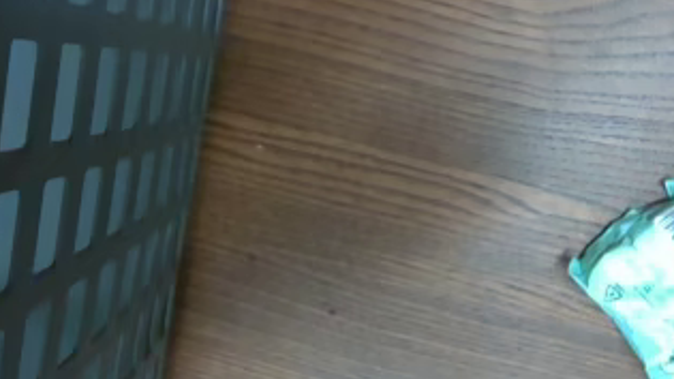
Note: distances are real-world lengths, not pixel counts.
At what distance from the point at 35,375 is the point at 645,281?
271 mm

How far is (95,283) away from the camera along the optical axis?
0.812 feet

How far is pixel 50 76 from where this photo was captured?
7.25 inches

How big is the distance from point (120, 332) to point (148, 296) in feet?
0.111

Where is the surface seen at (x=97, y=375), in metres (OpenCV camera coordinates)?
(-0.085, 0.068, 0.269)

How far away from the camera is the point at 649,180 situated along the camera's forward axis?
0.351 meters

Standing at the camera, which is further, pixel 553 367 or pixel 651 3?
pixel 553 367

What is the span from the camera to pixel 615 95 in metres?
0.349

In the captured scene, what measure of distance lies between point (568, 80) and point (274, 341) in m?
0.216

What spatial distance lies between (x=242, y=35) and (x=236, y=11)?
12mm

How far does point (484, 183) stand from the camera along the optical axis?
1.204ft

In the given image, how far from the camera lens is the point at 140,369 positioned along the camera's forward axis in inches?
13.31

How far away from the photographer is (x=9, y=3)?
0.158 meters

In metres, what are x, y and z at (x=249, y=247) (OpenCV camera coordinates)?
(-0.046, 0.032, 0.395)

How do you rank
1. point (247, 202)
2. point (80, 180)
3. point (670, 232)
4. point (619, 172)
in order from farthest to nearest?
point (247, 202)
point (619, 172)
point (670, 232)
point (80, 180)

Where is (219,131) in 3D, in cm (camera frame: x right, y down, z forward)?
(-6.1, -3.1, 38.9)

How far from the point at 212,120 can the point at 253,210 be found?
5.3 cm

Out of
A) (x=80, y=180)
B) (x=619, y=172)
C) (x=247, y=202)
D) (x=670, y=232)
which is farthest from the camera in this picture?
(x=247, y=202)

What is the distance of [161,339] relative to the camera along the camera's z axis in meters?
0.363

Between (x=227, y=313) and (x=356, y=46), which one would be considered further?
(x=227, y=313)

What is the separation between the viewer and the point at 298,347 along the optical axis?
39.8 centimetres

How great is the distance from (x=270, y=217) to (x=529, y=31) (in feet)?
0.561

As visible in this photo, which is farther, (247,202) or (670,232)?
(247,202)
